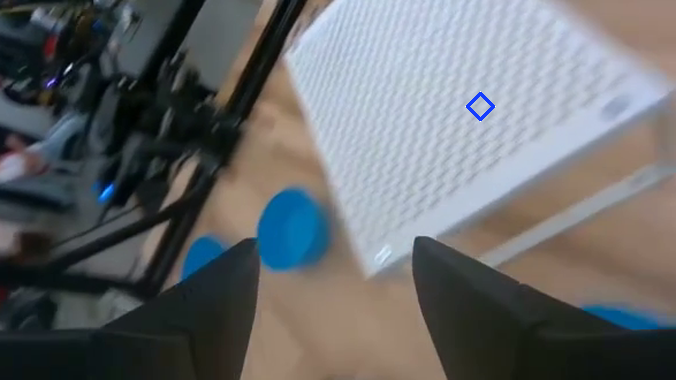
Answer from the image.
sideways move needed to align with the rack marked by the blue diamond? 11.9 cm right
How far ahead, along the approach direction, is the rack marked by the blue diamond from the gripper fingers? Around 18.0 cm
